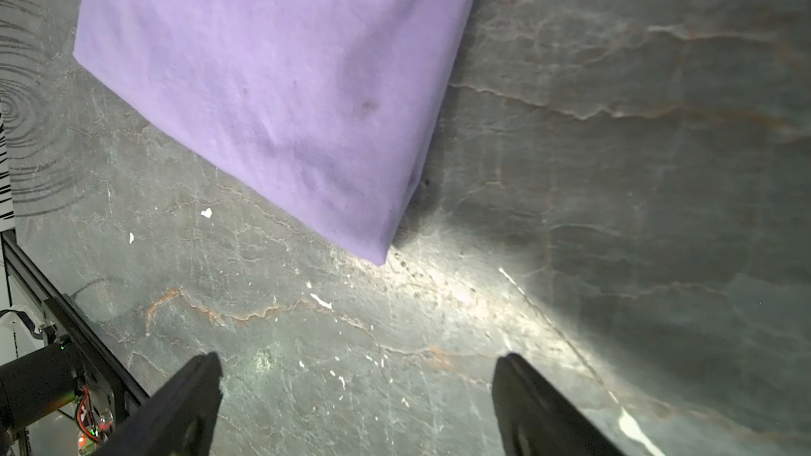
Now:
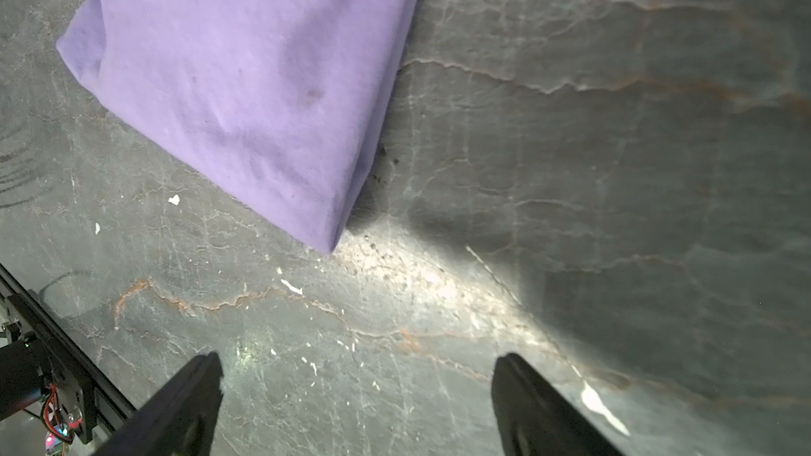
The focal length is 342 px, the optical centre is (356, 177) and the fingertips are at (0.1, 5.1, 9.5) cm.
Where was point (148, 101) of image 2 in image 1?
[192, 113]
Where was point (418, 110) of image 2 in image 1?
[450, 132]
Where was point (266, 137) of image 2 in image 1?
[317, 148]
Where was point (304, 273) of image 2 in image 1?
[333, 288]
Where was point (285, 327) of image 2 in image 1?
[314, 340]
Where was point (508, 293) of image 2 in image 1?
[541, 316]
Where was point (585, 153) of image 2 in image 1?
[622, 179]
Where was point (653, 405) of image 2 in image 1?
[696, 436]
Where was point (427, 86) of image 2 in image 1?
[459, 109]
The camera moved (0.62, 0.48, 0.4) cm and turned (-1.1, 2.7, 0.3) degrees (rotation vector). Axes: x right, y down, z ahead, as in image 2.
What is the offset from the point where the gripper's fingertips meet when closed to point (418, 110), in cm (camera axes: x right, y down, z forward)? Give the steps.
Match in image 1: (450, 132)
Lens distortion: small
With the camera's turn undone = (450, 132) rotated by (1.1, -2.7, -0.3) degrees = (433, 125)
Parallax in x = 433 - 418 = 15 px
Pixels from centre = 433 - 356 = 77 px
Depth = (focal length * move right - pixels from centre * move ahead) / parallax = (342 * 0.62 - 77 * 0.4) / 15 = (212.04 - 30.8) / 15 = 181.24 / 15 = 12.1 cm
Right of the camera: about 2.2 cm
Down from the camera: about -2.2 cm
Offset = (right, down, depth) - fingertips = (2.2, -2.2, 12.1) - (0.1, 5.1, 9.5) = (2.1, -7.3, 2.6) cm
If I closed now, would that point be between the fingertips? no
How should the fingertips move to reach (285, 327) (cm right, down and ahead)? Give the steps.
Match in image 1: (314, 340)
Lens distortion: small
With the camera's turn undone = (314, 340) rotated by (1.1, -2.7, -0.3) degrees = (299, 333)
Parallax in x = 299 - 285 = 14 px
Pixels from centre = 299 - 356 = -57 px
Depth = (focal length * move right - pixels from centre * move ahead) / parallax = (342 * 0.62 - (-57) * 0.4) / 14 = (212.04 - (-22.8)) / 14 = 234.84 / 14 = 16.8 cm
Right of the camera: about -3.5 cm
Down from the camera: about 6.9 cm
Offset = (right, down, depth) - fingertips = (-3.5, 6.9, 16.8) - (0.1, 5.1, 9.5) = (-3.6, 1.8, 7.3) cm
If I closed now, would that point be between the fingertips? no
